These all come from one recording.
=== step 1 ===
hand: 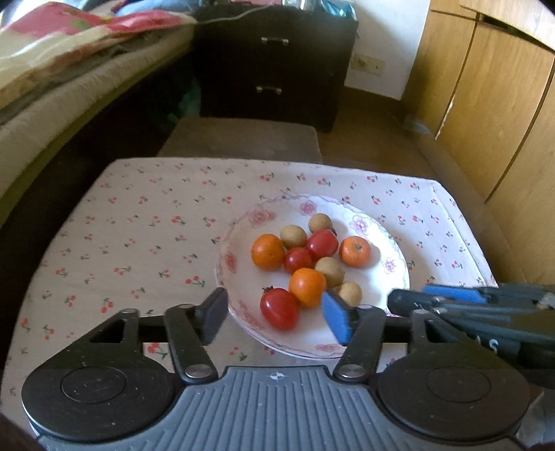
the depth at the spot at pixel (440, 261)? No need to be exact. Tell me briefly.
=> The depth is 29 cm.
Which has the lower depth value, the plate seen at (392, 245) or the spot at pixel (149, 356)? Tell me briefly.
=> I'd say the spot at pixel (149, 356).
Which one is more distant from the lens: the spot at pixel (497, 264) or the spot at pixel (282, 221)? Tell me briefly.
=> The spot at pixel (497, 264) lies farther out.
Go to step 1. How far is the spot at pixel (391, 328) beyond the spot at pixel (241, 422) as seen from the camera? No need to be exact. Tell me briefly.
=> The spot at pixel (391, 328) is farther by 4 cm.
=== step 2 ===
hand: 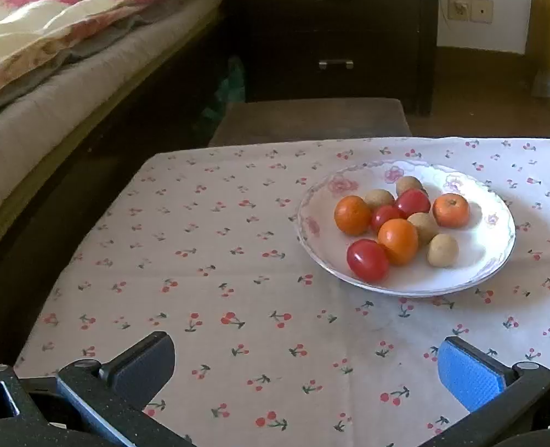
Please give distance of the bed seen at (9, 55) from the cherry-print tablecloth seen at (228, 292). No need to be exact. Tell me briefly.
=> roughly 33 cm
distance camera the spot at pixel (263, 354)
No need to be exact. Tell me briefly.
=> Roughly 27 cm.
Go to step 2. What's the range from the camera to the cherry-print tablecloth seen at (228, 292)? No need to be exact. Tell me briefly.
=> Roughly 32 cm.
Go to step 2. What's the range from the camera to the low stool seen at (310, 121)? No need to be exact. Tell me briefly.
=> About 58 cm from the camera.
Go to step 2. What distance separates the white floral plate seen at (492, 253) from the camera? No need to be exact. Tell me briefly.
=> 30 cm.
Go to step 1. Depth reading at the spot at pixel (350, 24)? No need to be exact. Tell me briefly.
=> 65 cm, roughly.
